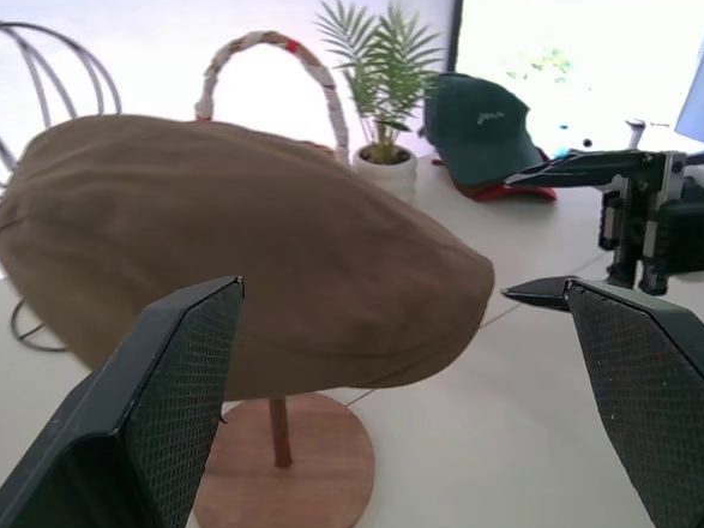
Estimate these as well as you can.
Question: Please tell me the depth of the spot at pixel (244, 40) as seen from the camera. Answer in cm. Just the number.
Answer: 50.2

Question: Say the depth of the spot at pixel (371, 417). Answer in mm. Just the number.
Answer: 420

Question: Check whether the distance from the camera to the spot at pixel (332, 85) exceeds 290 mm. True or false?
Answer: True.

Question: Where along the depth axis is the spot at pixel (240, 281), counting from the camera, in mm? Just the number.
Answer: 102

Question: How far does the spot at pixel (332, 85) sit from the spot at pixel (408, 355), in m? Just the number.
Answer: 0.412

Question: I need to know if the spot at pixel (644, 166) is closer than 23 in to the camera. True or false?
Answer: True.

